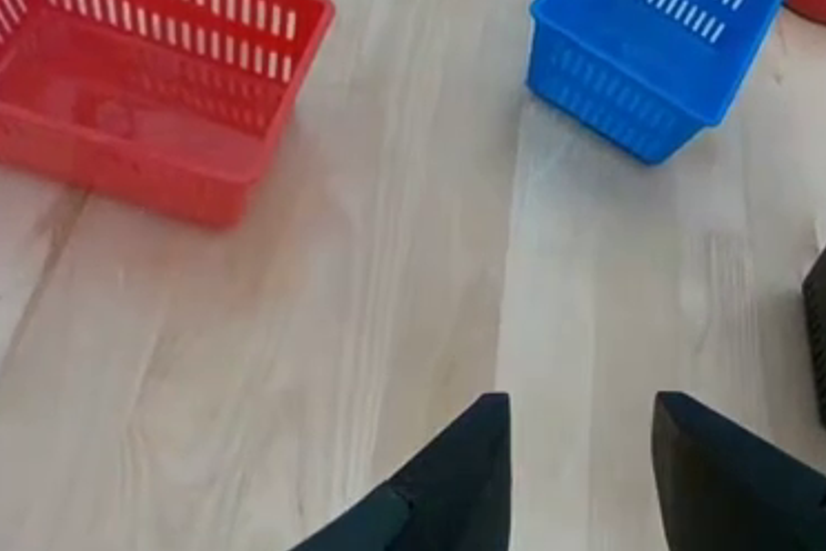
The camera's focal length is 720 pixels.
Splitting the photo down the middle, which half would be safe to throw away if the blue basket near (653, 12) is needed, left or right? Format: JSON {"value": "left"}
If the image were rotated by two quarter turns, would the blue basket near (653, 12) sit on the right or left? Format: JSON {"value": "left"}
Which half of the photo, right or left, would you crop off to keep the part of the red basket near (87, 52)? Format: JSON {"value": "right"}
